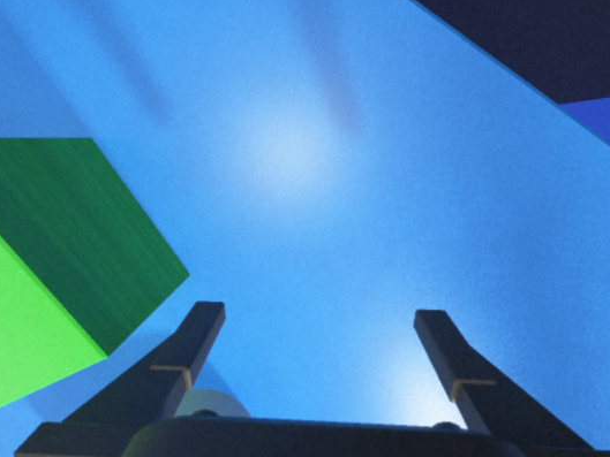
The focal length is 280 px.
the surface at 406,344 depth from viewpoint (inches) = 5.6
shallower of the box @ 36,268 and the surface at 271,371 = box @ 36,268
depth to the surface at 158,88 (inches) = 4.5
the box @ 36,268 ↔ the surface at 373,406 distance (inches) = 6.4
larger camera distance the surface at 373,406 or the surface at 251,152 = surface at 373,406
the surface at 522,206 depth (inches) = 4.6
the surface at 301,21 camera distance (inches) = 4.1
